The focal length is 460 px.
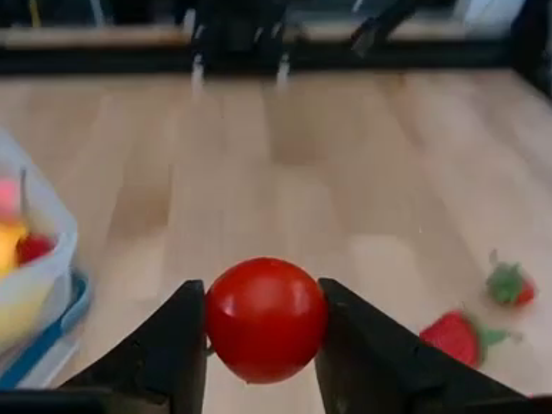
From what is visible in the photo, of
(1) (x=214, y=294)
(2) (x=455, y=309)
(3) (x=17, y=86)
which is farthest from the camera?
(3) (x=17, y=86)

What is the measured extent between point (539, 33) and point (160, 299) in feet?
1.838

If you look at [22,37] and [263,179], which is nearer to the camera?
[263,179]

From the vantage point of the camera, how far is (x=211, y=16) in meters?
0.571

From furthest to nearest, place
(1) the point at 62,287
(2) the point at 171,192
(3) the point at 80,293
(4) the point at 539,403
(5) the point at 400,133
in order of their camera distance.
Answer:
1. (5) the point at 400,133
2. (2) the point at 171,192
3. (3) the point at 80,293
4. (1) the point at 62,287
5. (4) the point at 539,403

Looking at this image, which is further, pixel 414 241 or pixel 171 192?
pixel 171 192

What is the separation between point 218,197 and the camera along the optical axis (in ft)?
1.293

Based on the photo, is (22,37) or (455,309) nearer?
(455,309)

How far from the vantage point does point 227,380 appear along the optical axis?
26.4cm

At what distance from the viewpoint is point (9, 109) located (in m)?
0.493

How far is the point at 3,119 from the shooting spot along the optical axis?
476 millimetres

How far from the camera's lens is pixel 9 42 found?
60.5 centimetres

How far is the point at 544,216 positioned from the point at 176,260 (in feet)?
0.984

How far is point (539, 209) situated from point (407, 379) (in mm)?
400

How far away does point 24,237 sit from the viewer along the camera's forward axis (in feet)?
0.900

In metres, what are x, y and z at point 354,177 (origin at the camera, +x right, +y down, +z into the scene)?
(0.069, -0.026, 0.429)

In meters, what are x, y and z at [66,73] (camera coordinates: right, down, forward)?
(-0.268, -0.171, 0.565)

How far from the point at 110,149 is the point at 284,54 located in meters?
0.258

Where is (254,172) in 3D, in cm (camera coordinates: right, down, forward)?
(-2.1, -3.2, 42.6)

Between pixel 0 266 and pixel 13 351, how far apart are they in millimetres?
53

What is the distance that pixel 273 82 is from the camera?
57.3cm

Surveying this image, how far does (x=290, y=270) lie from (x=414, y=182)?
36.4cm

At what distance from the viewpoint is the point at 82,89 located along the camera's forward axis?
0.538m
